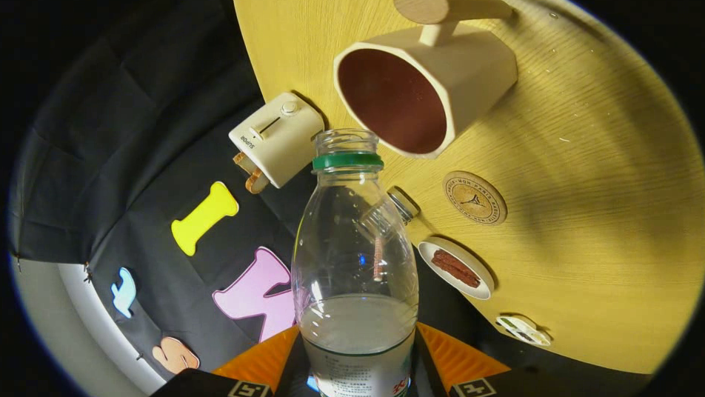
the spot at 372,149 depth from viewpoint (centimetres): 10.8
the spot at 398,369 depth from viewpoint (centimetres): 8.7
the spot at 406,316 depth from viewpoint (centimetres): 9.3
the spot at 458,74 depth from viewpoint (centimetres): 9.1
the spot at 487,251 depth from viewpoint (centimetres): 34.7
